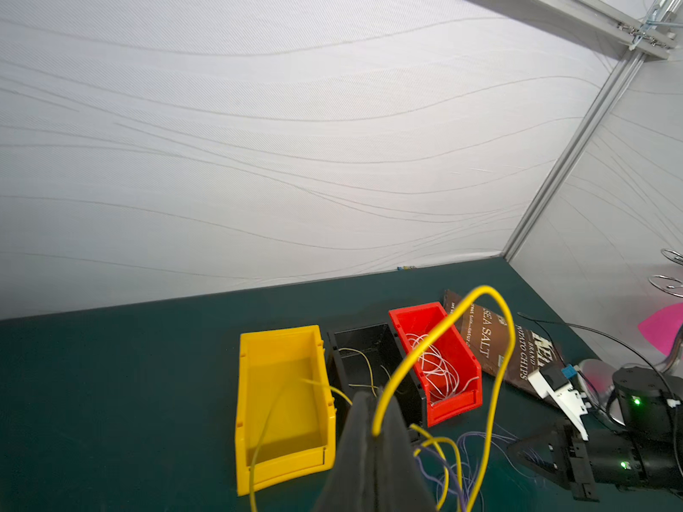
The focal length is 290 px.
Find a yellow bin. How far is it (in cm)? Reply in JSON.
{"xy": [281, 356], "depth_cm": 48.4}
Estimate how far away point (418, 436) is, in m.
0.43
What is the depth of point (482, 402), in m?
0.49
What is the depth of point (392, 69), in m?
0.46
